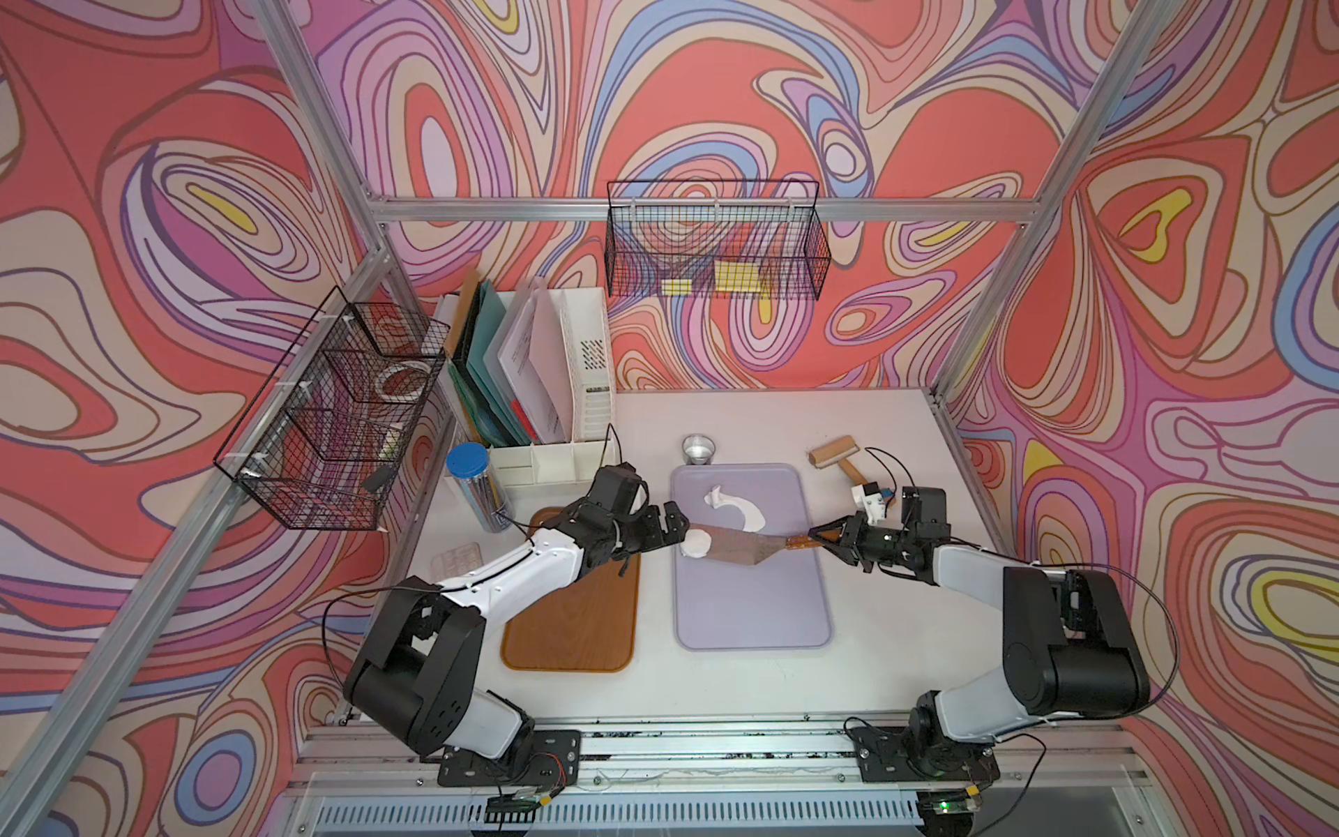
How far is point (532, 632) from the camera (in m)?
0.870
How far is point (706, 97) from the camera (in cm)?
80.9
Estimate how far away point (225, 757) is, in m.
0.637
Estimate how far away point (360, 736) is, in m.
0.785
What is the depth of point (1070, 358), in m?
0.852
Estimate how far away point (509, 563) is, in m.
0.544
